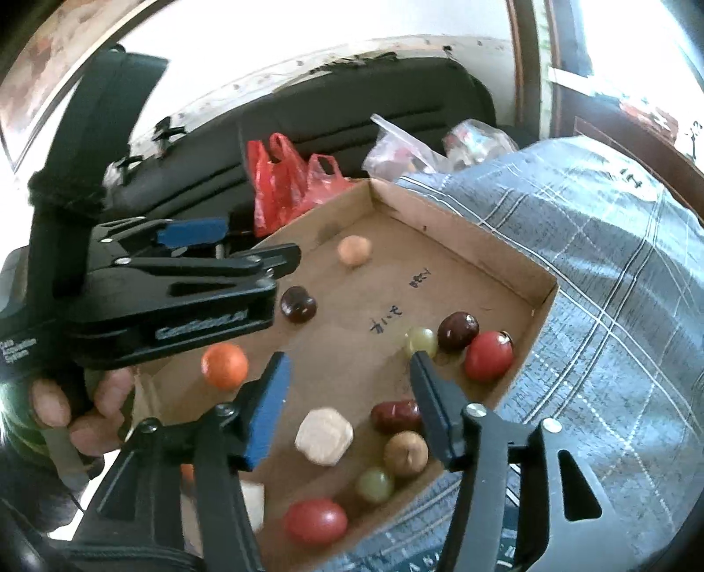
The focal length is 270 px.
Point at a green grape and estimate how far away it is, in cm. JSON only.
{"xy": [421, 341], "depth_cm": 16.8}
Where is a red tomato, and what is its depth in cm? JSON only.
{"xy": [488, 361], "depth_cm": 14.4}
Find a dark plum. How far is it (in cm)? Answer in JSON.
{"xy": [457, 331], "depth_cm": 16.3}
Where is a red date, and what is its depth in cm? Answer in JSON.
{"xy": [396, 416], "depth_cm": 14.2}
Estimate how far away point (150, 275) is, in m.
0.078
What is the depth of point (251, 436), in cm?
6.5
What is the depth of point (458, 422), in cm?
6.7
